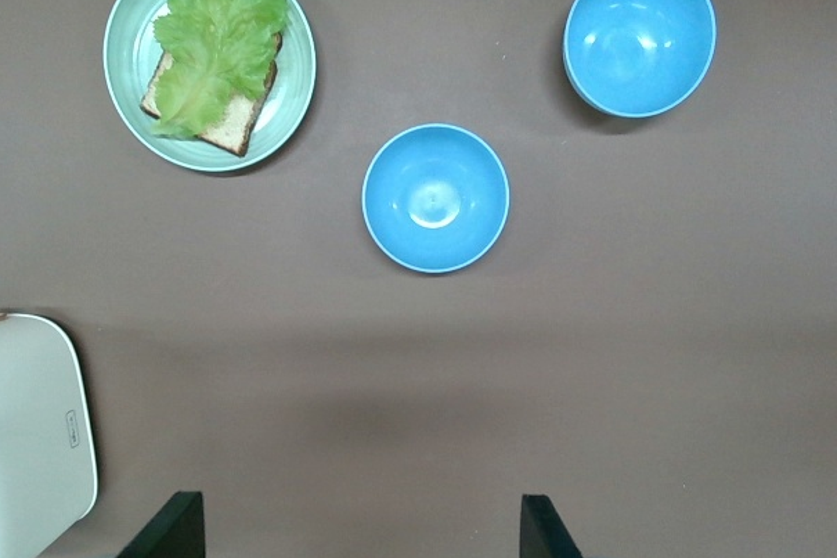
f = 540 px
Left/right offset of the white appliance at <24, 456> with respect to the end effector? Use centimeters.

It's 31.7 cm to the left.

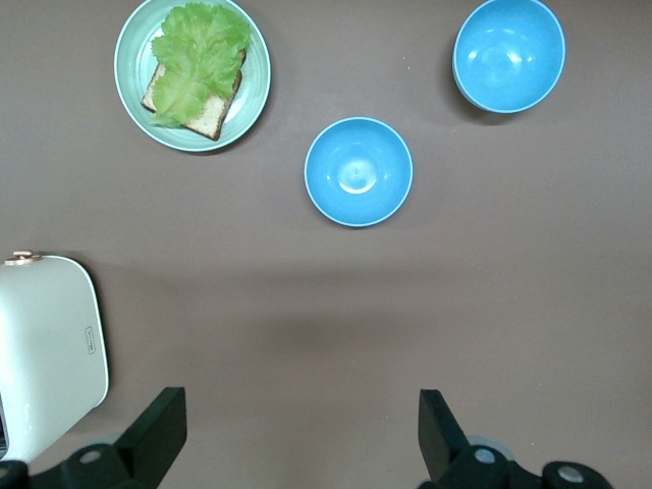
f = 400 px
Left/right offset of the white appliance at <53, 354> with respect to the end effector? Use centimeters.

It's 31.6 cm to the left.

